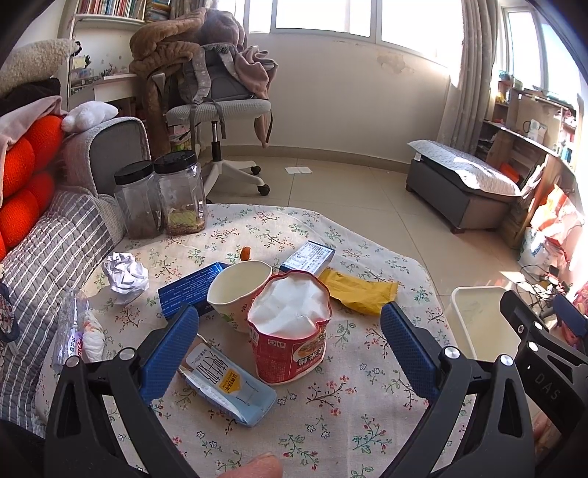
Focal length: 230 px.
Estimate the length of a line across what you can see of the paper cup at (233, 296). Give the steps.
True size ≈ 7.9 cm
Edges: (224, 320), (248, 260)
Size in the image = √((248 - 224)² + (320 - 260)²) = 65 px
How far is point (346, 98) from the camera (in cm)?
142.7
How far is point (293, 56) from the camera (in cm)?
125.4
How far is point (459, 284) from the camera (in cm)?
70.5
